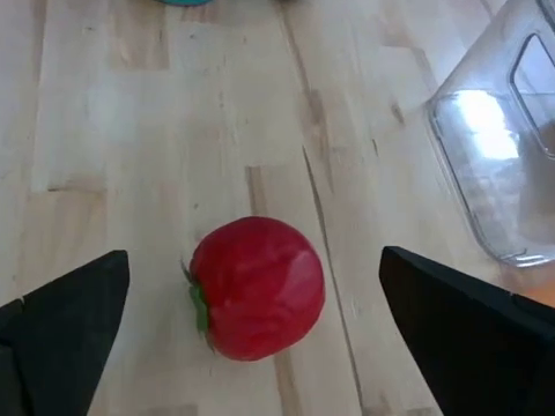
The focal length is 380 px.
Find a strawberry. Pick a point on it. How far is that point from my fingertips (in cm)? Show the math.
Where the fingertips would meet: at (264, 269), depth ≈ 10.9 cm
Strawberry: at (257, 287), depth ≈ 15.6 cm
Ahead = object depth − fingertip depth = 15.6 − 10.9 = 4.7 cm
Right of the fingertips ≈ 0.1 cm
Down from the fingertips ≈ 1.5 cm
Distance = √(ahead² + right² + down²) = √(4.7² + 0.1² + 1.5²) = 4.9 cm
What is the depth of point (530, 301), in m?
0.072
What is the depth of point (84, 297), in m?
0.079
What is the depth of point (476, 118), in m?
0.267
